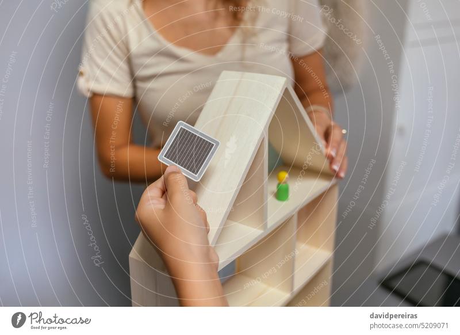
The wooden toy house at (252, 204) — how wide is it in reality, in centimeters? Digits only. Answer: 30.9
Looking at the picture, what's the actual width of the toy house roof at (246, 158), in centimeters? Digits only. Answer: 28.1
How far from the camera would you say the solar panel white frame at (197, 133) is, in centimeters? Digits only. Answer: 93.6
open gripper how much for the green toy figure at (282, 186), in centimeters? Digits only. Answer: 2.0
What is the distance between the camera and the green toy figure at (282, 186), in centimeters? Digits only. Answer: 104.9
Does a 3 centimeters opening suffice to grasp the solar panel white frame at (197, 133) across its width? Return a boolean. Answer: false
